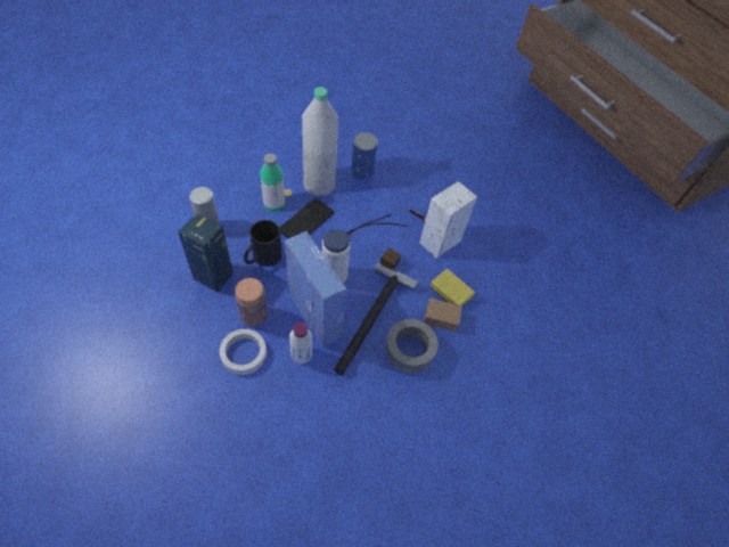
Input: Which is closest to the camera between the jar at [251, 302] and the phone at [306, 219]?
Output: the jar
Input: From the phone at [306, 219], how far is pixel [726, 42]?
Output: roughly 1.08 m
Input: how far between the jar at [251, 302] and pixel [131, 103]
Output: roughly 0.88 m
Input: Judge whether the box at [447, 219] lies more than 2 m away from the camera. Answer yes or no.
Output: no
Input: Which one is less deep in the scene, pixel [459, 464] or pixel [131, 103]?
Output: pixel [459, 464]
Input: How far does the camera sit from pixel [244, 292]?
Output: roughly 1.17 m
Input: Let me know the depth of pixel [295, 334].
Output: roughly 1.12 m
